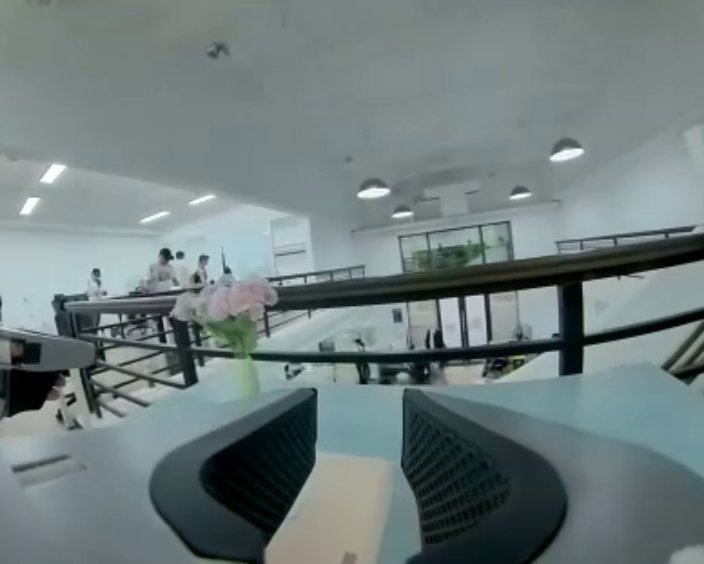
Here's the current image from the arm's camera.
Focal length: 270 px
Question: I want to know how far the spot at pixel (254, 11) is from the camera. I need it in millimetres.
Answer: 1710 mm, roughly.

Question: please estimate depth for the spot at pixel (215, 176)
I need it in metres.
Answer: About 2.984 m.

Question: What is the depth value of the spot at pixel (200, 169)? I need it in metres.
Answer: Approximately 2.769 m.

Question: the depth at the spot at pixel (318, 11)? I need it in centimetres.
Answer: That's 184.4 cm.

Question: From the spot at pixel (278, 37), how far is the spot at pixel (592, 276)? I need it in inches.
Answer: Roughly 122.9 in in a straight line.

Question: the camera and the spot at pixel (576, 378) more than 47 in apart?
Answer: no

